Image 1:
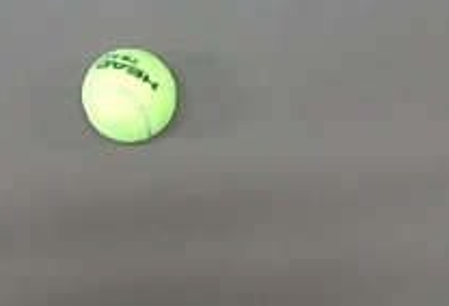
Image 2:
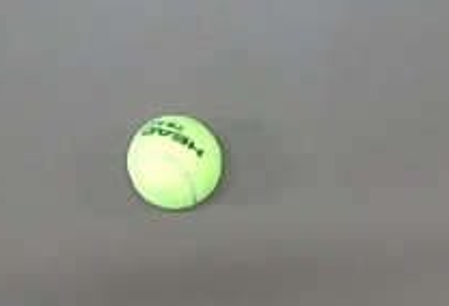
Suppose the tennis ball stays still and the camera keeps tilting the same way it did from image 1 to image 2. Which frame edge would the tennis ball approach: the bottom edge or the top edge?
The bottom edge
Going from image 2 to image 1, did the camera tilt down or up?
Down
